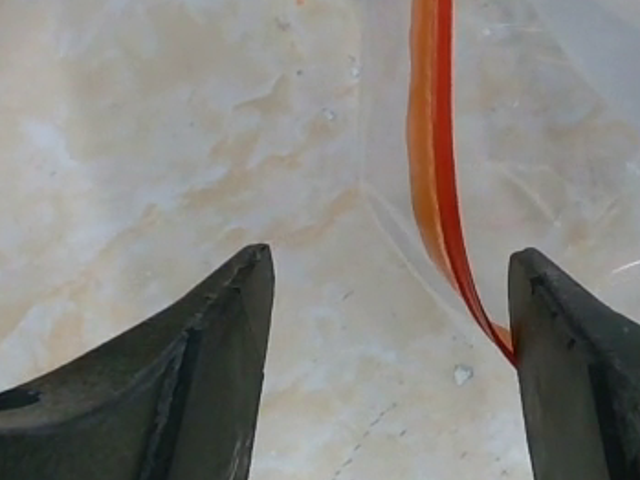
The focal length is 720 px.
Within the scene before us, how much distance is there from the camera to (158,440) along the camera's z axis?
0.278ft

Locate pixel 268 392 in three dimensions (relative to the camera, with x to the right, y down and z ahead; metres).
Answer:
(-0.021, 0.063, 0.307)

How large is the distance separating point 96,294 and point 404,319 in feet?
0.422

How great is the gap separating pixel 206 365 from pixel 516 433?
0.248 m

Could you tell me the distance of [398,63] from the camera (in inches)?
12.77

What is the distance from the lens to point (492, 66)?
330 mm

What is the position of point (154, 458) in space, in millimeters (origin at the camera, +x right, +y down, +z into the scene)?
(-18, 24, 83)

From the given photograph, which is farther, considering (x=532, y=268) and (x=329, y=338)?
(x=329, y=338)

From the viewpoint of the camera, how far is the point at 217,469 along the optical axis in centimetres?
11.0

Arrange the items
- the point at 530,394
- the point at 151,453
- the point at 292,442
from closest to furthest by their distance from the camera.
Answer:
the point at 151,453
the point at 530,394
the point at 292,442

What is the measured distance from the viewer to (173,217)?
309mm

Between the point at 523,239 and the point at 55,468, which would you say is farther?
the point at 523,239

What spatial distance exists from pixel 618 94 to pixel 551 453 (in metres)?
0.269

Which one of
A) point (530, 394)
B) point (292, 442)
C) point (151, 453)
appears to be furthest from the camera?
point (292, 442)

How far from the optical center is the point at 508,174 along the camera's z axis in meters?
0.327

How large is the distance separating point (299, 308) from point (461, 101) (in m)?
0.120

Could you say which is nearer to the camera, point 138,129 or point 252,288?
point 252,288

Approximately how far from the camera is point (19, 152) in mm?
304

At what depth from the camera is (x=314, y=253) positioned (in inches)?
12.36

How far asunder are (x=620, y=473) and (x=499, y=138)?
26.8 centimetres

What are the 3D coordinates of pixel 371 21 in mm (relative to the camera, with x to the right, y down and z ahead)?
(24, -102, 325)

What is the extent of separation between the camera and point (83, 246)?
0.304 meters

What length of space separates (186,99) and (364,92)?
7.9cm
